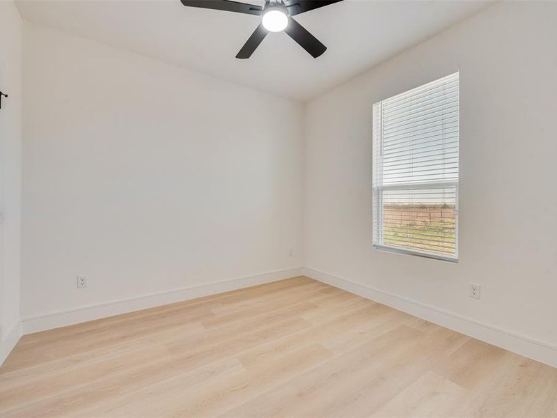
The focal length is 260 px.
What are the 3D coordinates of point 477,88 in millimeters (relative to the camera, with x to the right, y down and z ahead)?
(1643, -997, 2122)

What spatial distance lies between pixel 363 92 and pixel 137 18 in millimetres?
2389

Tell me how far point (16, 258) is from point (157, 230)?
1.09m

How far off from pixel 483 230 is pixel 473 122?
0.90m

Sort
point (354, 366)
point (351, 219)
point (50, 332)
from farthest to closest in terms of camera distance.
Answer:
1. point (351, 219)
2. point (50, 332)
3. point (354, 366)

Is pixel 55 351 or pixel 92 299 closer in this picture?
pixel 55 351

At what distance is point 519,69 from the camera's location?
6.26ft

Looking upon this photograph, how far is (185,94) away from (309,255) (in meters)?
2.73

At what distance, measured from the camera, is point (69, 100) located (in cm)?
237

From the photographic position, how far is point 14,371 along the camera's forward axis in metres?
1.71

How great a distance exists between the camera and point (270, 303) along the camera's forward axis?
2.88 m

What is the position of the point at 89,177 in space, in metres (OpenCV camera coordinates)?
(-1.80, -0.29, 2.46)

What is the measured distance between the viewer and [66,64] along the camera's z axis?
2.35 metres

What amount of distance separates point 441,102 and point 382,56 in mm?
809

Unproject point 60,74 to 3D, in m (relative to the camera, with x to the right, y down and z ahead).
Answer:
(-1.97, -1.22, 2.34)

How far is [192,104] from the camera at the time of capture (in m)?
3.00

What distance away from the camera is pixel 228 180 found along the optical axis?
10.8ft

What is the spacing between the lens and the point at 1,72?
1817 millimetres

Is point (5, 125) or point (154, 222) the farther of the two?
point (154, 222)

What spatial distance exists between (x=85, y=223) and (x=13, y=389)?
52.0 inches

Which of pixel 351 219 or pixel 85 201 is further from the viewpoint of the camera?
pixel 351 219

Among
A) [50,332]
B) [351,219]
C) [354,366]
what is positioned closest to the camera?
[354,366]

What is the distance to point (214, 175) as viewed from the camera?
10.4 ft
